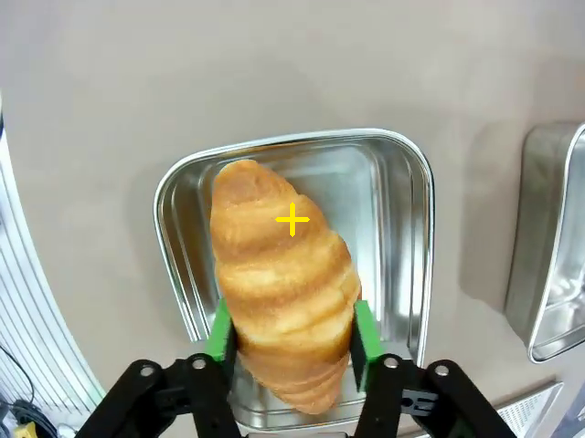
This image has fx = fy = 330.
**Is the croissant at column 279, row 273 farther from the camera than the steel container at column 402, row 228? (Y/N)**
N.

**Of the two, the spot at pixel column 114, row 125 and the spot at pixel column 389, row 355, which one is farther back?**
The spot at pixel column 114, row 125.

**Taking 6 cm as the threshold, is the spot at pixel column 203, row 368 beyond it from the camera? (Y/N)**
Y.

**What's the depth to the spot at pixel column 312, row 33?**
16.6 cm.

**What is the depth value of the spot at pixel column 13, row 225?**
33.8 cm.

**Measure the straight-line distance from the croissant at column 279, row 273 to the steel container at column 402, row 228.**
9.7 cm.

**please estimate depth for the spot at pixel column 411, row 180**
16.6 cm.

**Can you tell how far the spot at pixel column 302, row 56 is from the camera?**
17.0 cm.

